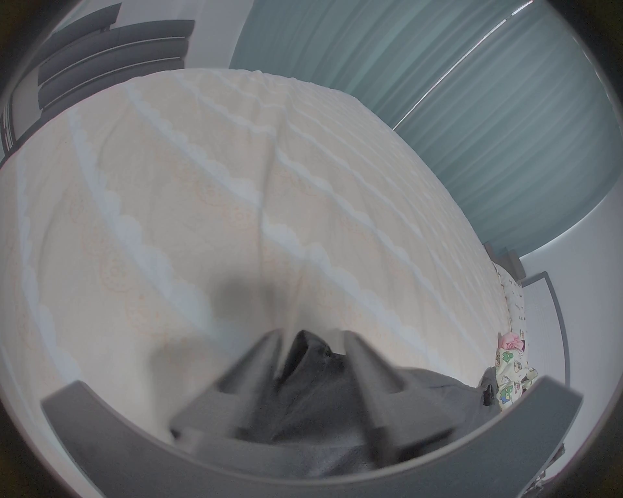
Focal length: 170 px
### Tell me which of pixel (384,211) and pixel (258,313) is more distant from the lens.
pixel (384,211)

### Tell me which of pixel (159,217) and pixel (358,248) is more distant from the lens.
pixel (358,248)

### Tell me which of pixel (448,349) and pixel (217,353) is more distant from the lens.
pixel (448,349)

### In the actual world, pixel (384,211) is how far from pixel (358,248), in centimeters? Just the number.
9.2

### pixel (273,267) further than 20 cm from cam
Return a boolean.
False

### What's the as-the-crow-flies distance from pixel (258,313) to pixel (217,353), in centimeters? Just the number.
2.9

